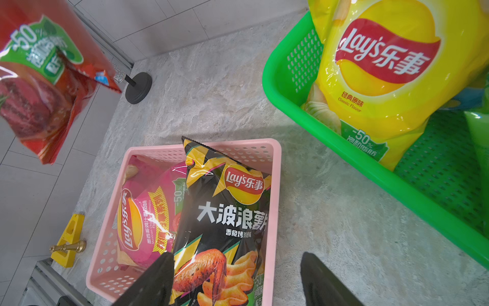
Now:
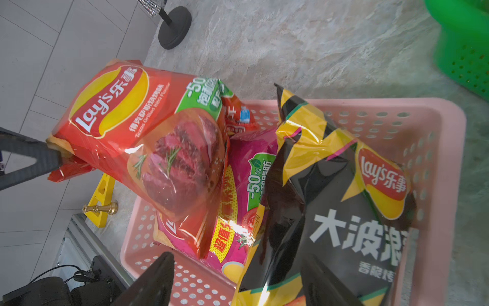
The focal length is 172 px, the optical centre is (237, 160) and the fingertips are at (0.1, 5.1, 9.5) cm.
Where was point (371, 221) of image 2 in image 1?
[229, 205]
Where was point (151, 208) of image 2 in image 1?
[114, 234]
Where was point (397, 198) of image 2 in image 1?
[255, 193]
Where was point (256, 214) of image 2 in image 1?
[177, 215]
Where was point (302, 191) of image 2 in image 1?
[193, 194]
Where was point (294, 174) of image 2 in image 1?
[190, 185]
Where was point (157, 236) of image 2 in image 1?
[119, 258]
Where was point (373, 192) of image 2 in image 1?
[233, 190]
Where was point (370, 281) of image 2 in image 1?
[231, 239]
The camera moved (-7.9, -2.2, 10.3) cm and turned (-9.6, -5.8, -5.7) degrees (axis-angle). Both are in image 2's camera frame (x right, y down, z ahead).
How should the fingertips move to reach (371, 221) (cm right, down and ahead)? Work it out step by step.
In image 1: (229, 205)
Lens distortion: small
Corrected for the turn = (229, 205) rotated by (9.6, 5.8, 5.7) degrees = (244, 175)
Disparity in x = 244 − 371 = -127 px
Pixels from centre = 244 − 237 = 7 px
Depth = (focal length × move right − pixels from centre × move ahead) ÷ disparity = (172 × (-7.9) − 7 × 10.3) ÷ (-127) = (-1358.8 − 72.1) ÷ (-127) = -1430.9 ÷ (-127) = 11.3 cm
Right of the camera ≈ 8.8 cm
Down from the camera ≈ 3.7 cm
From the fingertips = (right, down, depth) − fingertips = (8.8, 3.7, 11.3) − (0.1, 5.1, 9.5) = (8.7, -1.4, 1.8) cm
Between the fingers? no
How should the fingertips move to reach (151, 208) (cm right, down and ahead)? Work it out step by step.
In image 1: (114, 234)
Lens distortion: small, but non-square pixels can throw off triangulation
Depth ≈ 29.4 cm
Right of the camera ≈ -14.7 cm
Down from the camera ≈ 7.5 cm
From the fingertips = (right, down, depth) − fingertips = (-14.7, 7.5, 29.4) − (0.1, 5.1, 9.5) = (-14.8, 2.4, 19.9) cm
Between the fingers? no
